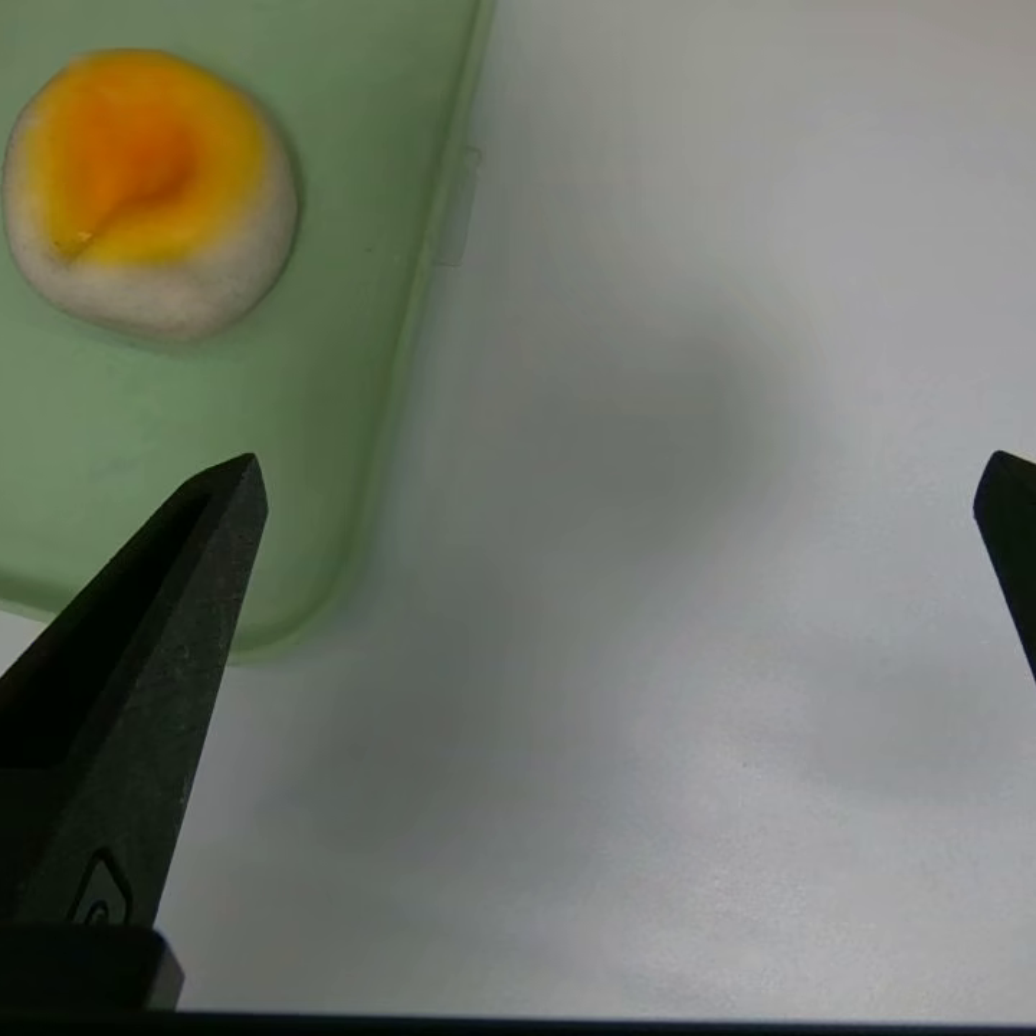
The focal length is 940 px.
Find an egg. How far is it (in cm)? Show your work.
Location: (148, 170)
Edge pixels: (9, 142), (290, 247)
Size in the image = √((290 - 9)² + (247 - 142)²) = 300 px
Physical size ≈ 6.5 cm
Depth = focal length × physical size / size in the image = 940 × 6.5 / 300 = 20.4 cm
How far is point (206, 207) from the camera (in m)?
0.207
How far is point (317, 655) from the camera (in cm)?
23.7
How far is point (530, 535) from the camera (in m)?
0.234
